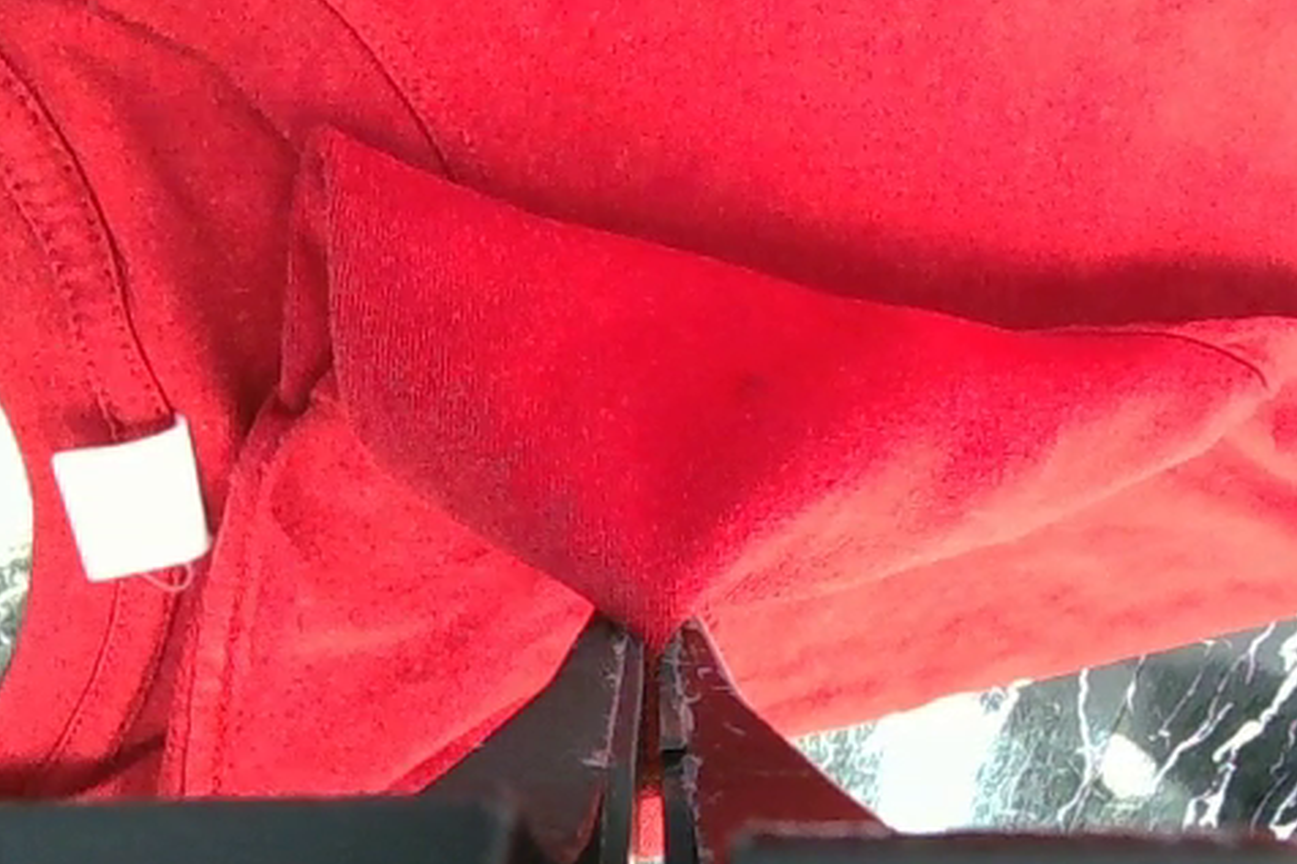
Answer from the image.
Someone wants to drag the small white neck tag to the red cloth seen at (957,260). Do they drag it right or left in the picture?
right
The small white neck tag wider than 0.05 m? Return a boolean.
False
Compared to the red cloth seen at (957,260), is the small white neck tag down or up on screen?
down
